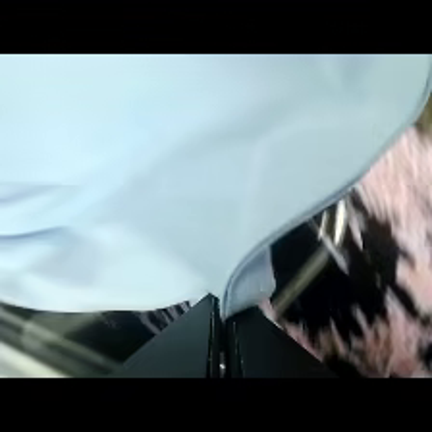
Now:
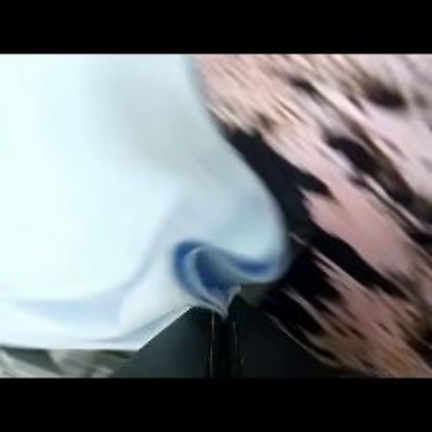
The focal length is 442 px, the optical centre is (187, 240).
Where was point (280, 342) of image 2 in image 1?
on the gripper
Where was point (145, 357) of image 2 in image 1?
on the gripper
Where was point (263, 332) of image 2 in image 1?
on the gripper
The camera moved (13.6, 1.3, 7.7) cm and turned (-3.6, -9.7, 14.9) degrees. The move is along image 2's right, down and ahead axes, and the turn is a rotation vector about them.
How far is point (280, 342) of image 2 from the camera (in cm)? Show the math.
In image 1: it moves with the camera, so can't triangulate
Estimated depth ≈ 11.9 cm
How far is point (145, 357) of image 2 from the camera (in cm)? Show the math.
In image 1: it moves with the camera, so can't triangulate
Estimated depth ≈ 11.0 cm
